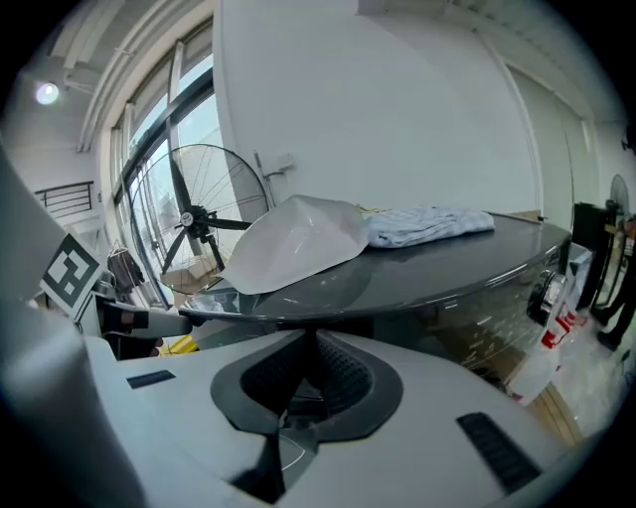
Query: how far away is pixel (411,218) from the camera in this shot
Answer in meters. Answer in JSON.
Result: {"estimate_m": 0.211}
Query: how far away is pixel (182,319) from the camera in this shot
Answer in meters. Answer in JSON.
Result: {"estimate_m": 0.143}
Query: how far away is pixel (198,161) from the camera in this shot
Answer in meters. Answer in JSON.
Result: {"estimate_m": 0.587}
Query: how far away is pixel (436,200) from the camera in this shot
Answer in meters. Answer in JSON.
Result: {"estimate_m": 0.670}
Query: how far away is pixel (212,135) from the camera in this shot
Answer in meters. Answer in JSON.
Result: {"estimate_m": 0.998}
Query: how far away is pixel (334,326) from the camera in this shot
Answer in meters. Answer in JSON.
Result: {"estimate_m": 0.107}
